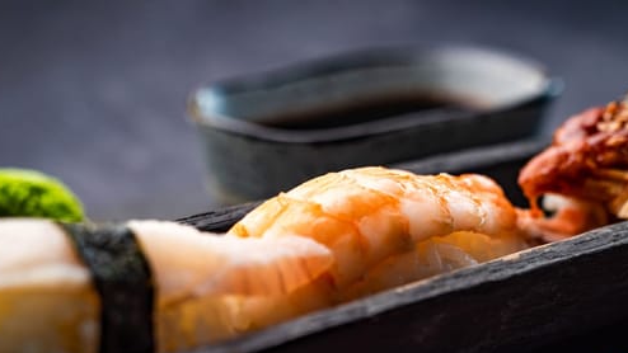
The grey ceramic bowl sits 35.8 centimetres from the camera.
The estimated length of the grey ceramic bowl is 9.3 centimetres.
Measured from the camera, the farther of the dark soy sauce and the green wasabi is the dark soy sauce.
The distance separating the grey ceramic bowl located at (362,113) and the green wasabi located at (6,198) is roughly 10.7 centimetres.
